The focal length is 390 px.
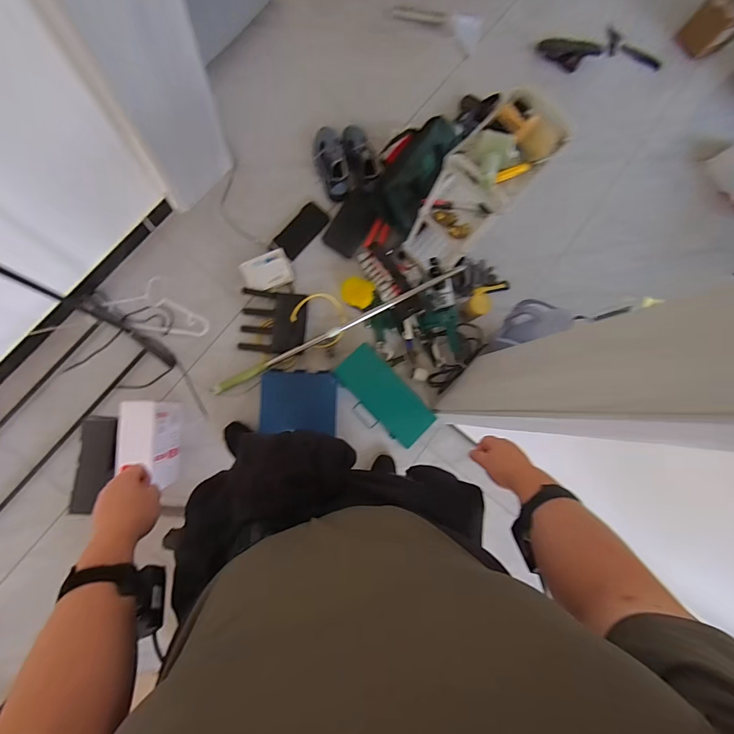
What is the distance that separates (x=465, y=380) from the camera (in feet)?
4.269

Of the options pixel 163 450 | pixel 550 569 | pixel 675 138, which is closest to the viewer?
pixel 550 569

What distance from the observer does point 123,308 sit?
1.272 meters

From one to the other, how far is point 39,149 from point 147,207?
0.298 metres

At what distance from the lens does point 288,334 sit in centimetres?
132.2

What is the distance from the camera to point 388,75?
1.697m

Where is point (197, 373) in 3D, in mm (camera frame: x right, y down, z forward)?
(-556, 21, 1292)

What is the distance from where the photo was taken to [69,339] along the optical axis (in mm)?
1202

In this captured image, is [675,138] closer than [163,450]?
No

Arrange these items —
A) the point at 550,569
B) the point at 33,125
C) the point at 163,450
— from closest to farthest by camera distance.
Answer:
1. the point at 550,569
2. the point at 33,125
3. the point at 163,450

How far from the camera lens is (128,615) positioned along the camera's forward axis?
0.396m

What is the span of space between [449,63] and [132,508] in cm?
194.4

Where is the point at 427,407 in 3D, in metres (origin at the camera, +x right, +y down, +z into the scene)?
(0.202, 0.136, 1.326)

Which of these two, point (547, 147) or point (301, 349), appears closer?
point (547, 147)

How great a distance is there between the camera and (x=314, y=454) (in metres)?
0.385

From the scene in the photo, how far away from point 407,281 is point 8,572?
5.073ft

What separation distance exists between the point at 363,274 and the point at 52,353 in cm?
100.4

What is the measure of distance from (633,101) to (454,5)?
0.956 metres

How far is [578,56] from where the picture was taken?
1.582 meters

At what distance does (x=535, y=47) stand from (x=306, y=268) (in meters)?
1.354

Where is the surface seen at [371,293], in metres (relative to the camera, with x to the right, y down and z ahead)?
(0.014, -0.248, 1.336)

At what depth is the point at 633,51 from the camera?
5.442 feet

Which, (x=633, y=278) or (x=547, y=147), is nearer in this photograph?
(x=547, y=147)
